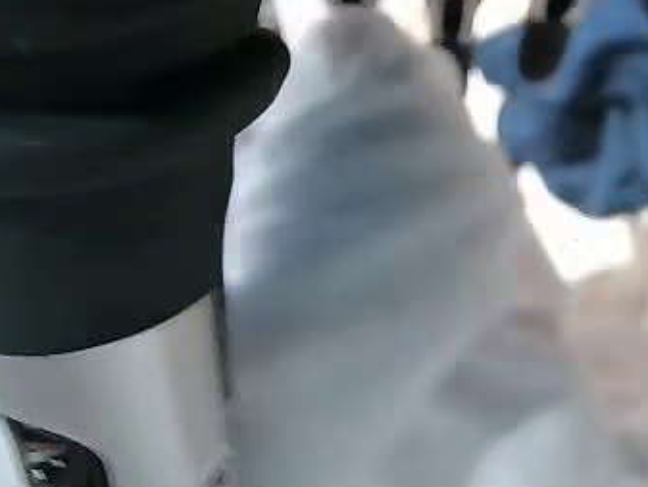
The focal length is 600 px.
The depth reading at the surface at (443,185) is 13.5 centimetres.
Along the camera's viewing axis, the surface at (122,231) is 8.9 centimetres out.
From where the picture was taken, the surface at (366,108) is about 15.2 centimetres away.
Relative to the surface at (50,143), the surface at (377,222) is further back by 7.1 centimetres.
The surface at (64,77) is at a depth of 7.0 centimetres.
